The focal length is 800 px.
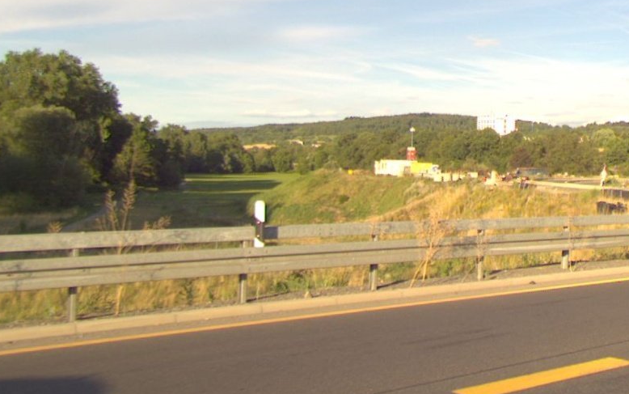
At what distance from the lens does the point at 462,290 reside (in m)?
10.8

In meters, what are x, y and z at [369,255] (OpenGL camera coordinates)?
(0.79, -0.75, -10.90)

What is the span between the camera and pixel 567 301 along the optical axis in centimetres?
965

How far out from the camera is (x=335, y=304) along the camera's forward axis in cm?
982

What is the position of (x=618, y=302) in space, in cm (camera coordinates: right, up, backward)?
(379, -128, -952)

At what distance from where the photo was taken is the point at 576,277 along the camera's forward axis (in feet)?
39.7

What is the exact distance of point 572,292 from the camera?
34.5 feet

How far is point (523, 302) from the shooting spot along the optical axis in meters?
9.68

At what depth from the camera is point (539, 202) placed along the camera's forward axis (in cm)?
7405

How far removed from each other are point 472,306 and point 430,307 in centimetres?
50

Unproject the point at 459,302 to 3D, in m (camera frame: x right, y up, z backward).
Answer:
(1.83, -1.26, -9.83)

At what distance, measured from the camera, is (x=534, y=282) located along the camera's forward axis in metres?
11.6

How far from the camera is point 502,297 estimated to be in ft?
33.4
